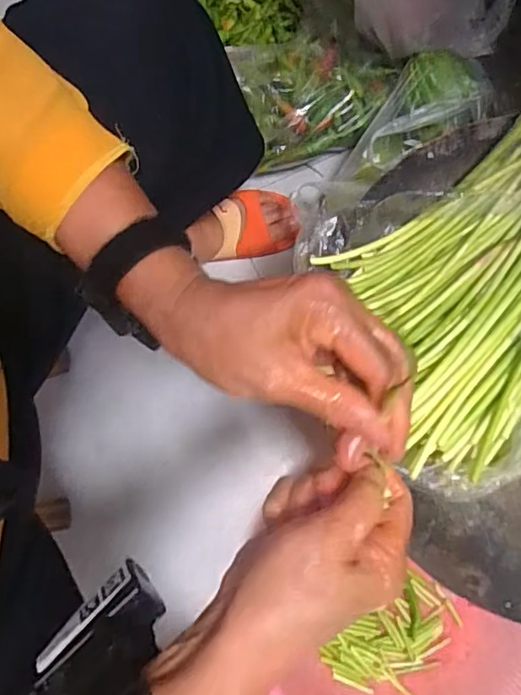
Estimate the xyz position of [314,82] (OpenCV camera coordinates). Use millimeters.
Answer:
(70, -355, 675)

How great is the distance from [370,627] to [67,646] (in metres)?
0.532

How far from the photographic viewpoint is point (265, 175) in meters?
0.801

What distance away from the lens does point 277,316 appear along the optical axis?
28.0cm

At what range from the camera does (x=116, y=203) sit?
0.995 ft

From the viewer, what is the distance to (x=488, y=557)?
48.6 cm

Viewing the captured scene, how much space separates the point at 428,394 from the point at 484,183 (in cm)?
18.6

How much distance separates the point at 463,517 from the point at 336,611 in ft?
0.712

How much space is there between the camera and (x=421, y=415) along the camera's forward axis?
45.1cm

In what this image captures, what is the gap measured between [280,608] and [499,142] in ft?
1.339

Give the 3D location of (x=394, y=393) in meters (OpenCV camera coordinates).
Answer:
(0.064, 0.017, 0.280)

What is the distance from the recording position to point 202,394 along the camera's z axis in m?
0.807

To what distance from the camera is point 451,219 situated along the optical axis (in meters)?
0.468

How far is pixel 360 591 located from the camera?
31.6cm

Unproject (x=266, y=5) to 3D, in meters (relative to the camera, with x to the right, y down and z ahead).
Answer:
(0.009, -0.489, 0.702)

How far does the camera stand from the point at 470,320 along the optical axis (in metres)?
0.451
